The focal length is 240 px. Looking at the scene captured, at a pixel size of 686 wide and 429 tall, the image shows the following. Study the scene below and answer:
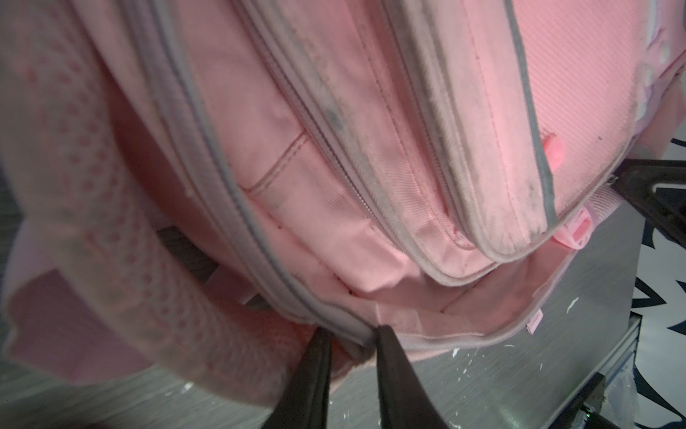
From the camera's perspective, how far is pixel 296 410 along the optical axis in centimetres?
5.8

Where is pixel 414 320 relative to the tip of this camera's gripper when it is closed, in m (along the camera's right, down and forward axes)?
(0.030, -0.002, 0.016)

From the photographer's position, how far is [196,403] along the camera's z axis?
0.110 m

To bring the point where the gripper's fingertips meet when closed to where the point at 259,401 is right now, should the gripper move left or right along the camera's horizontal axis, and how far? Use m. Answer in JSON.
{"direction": "left", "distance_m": 0.027}

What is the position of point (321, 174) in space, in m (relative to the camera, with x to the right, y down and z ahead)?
(-0.010, -0.010, 0.084)

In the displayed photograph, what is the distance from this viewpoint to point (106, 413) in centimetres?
9.5

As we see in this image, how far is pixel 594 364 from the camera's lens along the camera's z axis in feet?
1.307

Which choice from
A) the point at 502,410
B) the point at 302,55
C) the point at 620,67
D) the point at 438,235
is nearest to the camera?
the point at 302,55

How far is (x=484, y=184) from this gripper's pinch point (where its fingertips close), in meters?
0.081

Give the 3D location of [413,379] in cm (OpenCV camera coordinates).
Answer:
(1.8, 4.5, 6.7)

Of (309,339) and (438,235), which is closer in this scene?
(309,339)

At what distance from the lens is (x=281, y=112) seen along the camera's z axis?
0.074 m

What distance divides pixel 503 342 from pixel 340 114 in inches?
10.98

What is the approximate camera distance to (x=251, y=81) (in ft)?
0.226

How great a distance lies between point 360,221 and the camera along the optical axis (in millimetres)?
95

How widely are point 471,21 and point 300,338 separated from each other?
0.378 feet

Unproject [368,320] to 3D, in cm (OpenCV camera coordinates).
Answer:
(0.7, 4.1, 9.2)

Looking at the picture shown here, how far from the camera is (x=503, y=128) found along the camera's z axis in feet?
0.313

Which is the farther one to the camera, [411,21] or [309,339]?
[309,339]

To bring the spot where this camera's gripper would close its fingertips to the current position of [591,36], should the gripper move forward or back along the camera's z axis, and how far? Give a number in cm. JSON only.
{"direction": "forward", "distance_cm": 2.4}

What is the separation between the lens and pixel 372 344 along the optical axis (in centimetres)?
9.1

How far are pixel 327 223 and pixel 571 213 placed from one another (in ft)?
0.504

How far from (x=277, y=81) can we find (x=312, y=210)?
3.9cm

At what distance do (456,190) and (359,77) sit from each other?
0.053 metres

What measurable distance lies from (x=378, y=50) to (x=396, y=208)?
50 millimetres

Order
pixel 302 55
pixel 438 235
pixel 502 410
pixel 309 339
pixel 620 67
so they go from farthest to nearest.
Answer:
pixel 502 410, pixel 620 67, pixel 438 235, pixel 309 339, pixel 302 55

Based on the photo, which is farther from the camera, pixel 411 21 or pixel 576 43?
pixel 576 43
